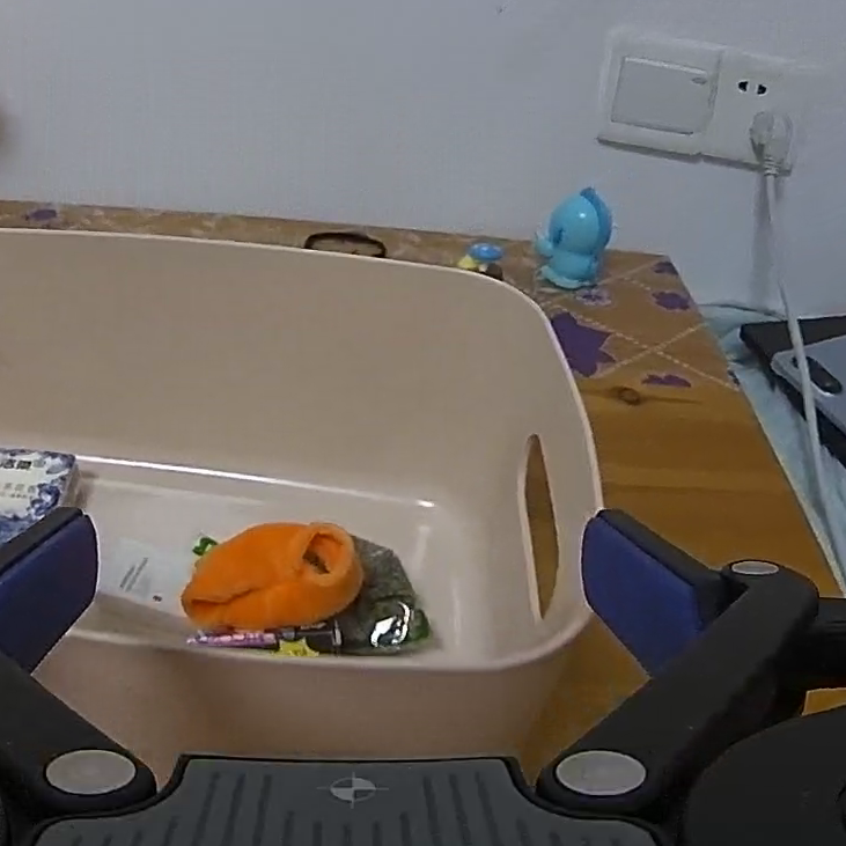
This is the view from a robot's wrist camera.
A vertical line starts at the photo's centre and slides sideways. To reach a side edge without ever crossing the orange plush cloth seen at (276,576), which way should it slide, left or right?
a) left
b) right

b)

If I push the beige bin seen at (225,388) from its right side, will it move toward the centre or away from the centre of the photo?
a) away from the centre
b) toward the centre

a)

